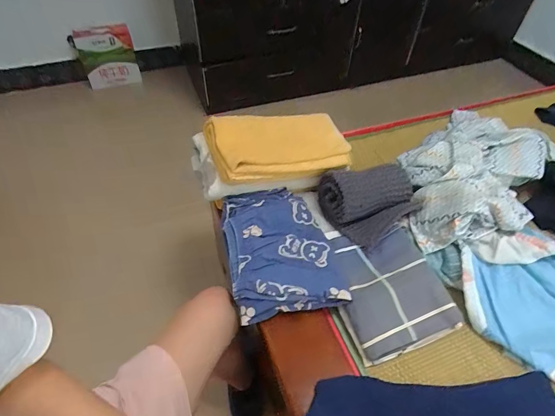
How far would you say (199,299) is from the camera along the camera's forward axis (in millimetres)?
666

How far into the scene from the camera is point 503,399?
57.9 centimetres

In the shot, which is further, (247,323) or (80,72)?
(80,72)

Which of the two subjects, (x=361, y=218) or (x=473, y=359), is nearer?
(x=473, y=359)

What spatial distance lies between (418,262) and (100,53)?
1679 mm

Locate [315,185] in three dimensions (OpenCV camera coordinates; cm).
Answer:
(8.8, -5.1, 82.9)

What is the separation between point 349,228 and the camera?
77.7 centimetres

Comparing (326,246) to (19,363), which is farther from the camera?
(326,246)

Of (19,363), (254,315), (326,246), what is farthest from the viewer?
(326,246)

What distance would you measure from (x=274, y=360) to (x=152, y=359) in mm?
205

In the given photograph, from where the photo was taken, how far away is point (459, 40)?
2.179 metres

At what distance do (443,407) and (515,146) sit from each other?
0.645 meters

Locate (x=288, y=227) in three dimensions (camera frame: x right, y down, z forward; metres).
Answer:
(0.023, 0.041, 0.741)

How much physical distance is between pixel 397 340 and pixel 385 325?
0.031 m

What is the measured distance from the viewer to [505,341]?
63.6cm

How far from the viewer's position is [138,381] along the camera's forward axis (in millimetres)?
515

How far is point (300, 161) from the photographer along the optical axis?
29.67 inches

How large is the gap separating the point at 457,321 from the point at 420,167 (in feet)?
1.197

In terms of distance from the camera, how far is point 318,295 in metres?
0.629

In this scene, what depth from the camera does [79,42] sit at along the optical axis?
1540mm

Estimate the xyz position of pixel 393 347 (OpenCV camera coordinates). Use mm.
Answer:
(200, 242, 613)

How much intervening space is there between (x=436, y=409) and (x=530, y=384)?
195 millimetres

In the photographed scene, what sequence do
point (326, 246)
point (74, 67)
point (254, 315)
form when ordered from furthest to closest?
point (74, 67), point (326, 246), point (254, 315)
